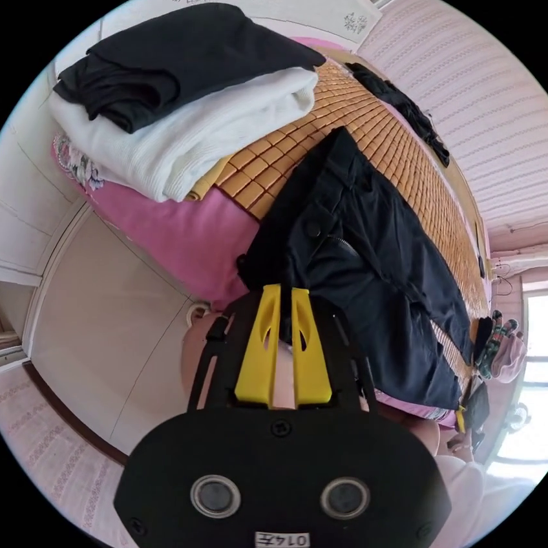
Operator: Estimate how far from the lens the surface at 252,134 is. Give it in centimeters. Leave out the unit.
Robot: 16
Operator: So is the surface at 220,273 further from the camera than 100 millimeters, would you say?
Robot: yes
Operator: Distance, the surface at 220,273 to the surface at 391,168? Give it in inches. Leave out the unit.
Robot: 19
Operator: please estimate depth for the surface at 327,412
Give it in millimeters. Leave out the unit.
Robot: 46
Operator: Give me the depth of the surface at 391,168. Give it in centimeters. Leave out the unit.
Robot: 37
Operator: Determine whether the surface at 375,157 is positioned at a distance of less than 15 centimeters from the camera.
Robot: no
